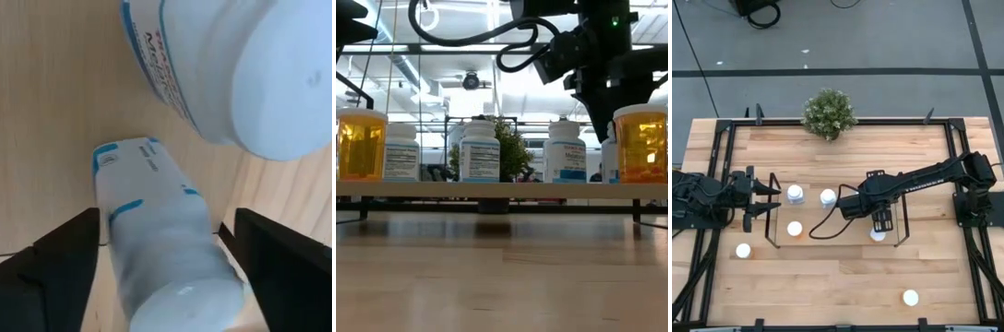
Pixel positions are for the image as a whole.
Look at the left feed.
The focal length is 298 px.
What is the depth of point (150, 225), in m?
0.095
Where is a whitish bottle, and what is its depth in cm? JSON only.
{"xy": [154, 221], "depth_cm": 9.6}
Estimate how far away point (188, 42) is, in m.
0.068
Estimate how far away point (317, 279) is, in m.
0.064
